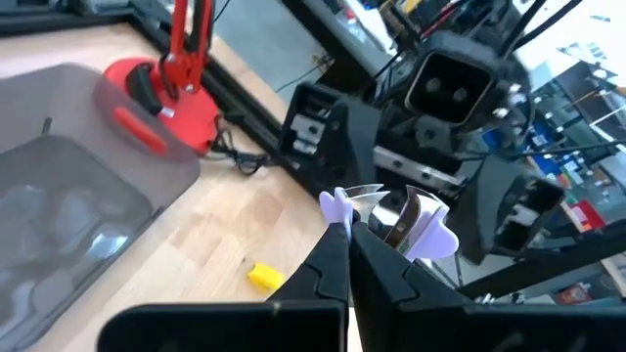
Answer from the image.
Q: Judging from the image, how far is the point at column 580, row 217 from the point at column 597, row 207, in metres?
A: 0.257 metres.
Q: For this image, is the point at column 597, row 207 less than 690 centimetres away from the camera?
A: Yes.
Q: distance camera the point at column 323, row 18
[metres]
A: 0.710 metres.
